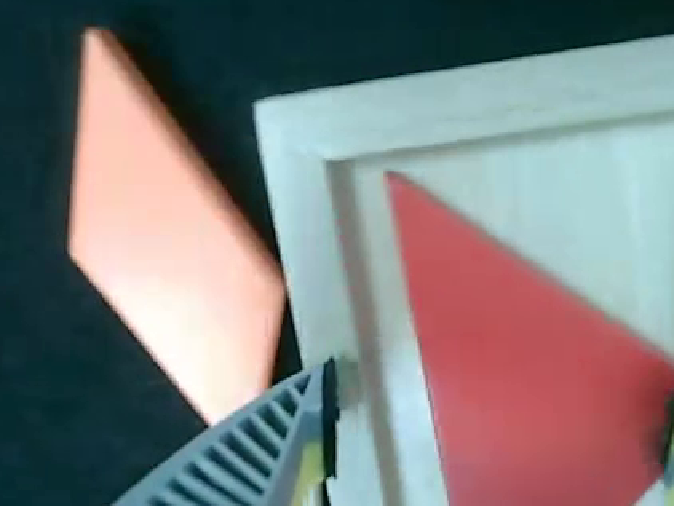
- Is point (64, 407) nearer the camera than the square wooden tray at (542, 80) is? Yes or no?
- no
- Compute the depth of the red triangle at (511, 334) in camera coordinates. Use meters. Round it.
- 0.12 m
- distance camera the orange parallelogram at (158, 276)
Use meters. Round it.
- 0.12 m
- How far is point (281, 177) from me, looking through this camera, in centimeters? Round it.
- 12 cm
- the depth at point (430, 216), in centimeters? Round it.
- 12 cm
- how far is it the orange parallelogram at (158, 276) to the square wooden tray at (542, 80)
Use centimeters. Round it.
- 7 cm
